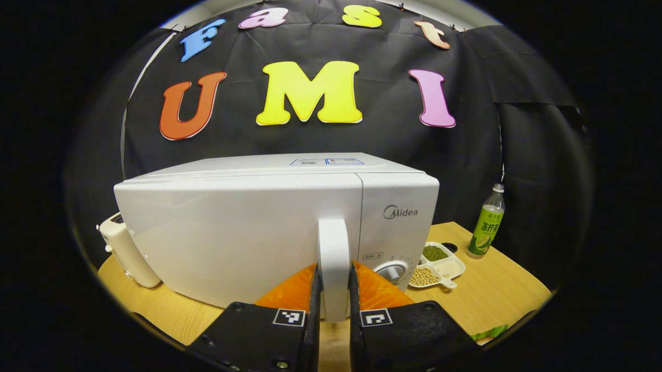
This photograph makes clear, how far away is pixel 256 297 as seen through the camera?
150 mm

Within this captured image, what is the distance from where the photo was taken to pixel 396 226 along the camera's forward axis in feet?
0.455

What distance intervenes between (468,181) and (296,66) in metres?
0.833

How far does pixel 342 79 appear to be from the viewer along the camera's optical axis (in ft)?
1.710

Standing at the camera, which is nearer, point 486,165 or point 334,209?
point 334,209

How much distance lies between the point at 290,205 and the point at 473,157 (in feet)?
2.483

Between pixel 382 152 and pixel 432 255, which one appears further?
pixel 382 152

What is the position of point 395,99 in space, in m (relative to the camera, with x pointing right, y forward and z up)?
(0.227, 0.541, 0.359)

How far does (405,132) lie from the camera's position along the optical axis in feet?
1.843

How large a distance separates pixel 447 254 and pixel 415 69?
0.759 meters

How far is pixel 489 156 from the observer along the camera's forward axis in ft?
1.763

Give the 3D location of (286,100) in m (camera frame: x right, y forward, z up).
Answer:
(-0.150, 0.516, 0.322)

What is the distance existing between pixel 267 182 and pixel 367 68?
2.162 ft

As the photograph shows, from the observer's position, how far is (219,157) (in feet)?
1.674

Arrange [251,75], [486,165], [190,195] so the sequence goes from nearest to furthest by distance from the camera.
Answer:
[190,195] < [251,75] < [486,165]

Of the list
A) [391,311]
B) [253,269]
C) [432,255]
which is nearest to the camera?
[391,311]

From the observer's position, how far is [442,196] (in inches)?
23.11

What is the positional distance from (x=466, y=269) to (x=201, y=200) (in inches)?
18.96

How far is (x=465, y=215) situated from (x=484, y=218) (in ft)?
1.275

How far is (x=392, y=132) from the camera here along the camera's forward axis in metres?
0.561

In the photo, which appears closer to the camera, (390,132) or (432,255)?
(432,255)

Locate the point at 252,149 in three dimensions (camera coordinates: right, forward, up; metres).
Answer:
(-0.256, 0.530, 0.135)

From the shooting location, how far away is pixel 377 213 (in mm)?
133
